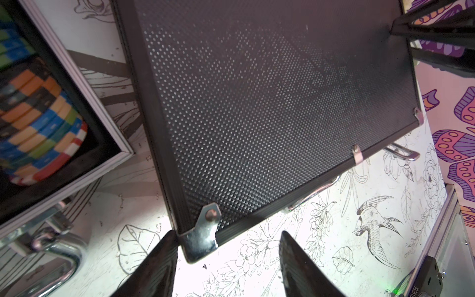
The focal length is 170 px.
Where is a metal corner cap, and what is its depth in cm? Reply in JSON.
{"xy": [203, 239], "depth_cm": 8.0}
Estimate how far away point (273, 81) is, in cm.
10.5
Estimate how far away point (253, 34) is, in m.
0.100
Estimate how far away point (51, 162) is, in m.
0.078
